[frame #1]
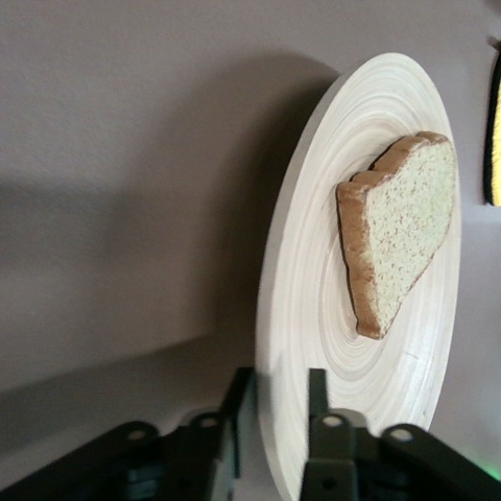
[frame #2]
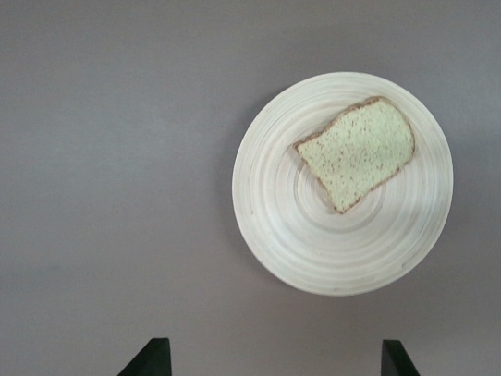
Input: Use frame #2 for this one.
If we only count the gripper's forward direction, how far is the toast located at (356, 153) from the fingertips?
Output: 0.337 meters
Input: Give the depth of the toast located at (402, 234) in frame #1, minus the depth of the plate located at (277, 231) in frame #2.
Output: -0.237 meters
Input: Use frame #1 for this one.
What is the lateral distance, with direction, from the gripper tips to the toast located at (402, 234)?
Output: Right 0.075 meters
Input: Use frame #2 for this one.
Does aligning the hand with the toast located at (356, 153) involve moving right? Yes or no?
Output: Yes
